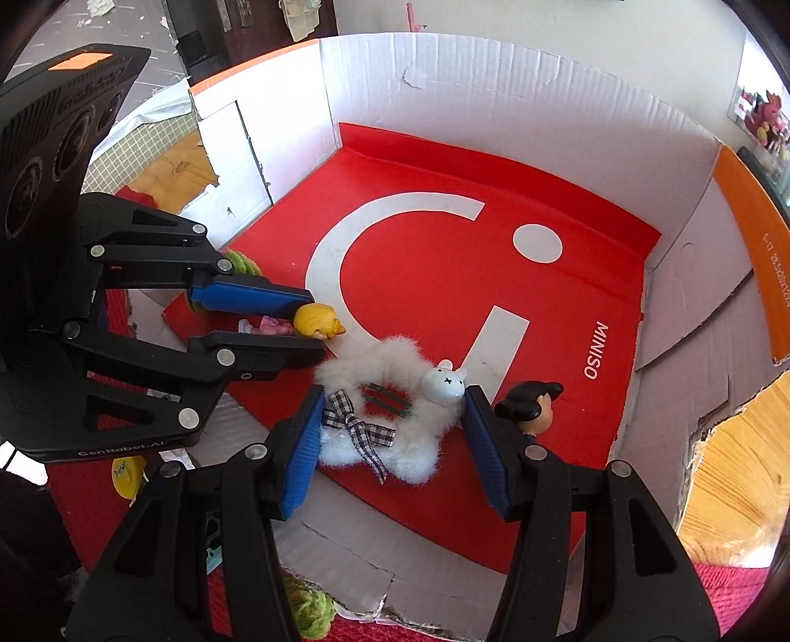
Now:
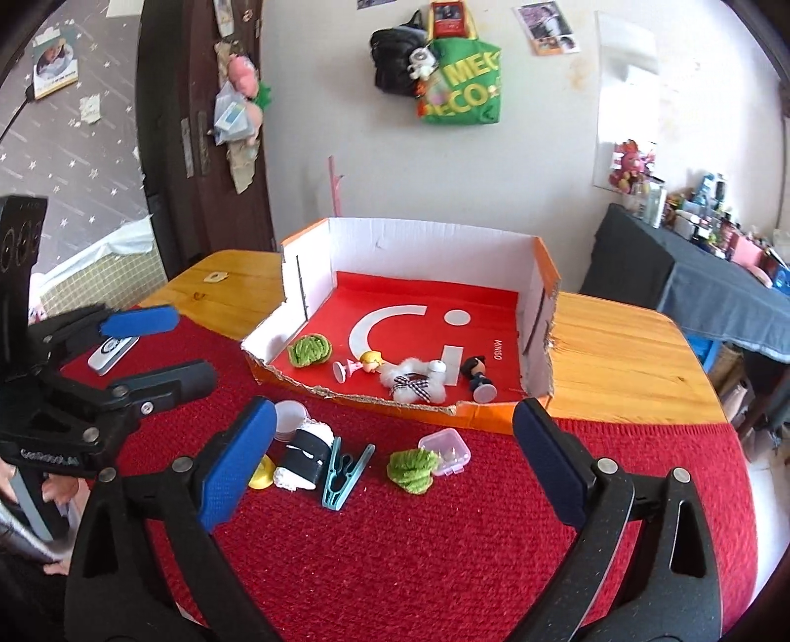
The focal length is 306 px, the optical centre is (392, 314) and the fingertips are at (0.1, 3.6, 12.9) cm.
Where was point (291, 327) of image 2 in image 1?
[236, 220]
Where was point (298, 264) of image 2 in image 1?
[241, 115]
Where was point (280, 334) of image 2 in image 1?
[211, 231]
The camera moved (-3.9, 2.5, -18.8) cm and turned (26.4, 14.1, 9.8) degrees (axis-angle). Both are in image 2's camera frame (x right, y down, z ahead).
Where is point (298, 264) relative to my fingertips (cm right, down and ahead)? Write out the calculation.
Same point in image 1: (241, 115)
Lens distortion: too large to triangulate
Estimated depth ≈ 34.4 cm
Right of the camera ≈ -11.0 cm
Down from the camera ≈ -5.9 cm
Offset = (right, down, depth) - fingertips = (-11.0, -5.9, 34.4) - (0.1, 3.6, 12.9) = (-11.1, -9.5, 21.5) cm
If I closed now, would that point be between the fingertips? no
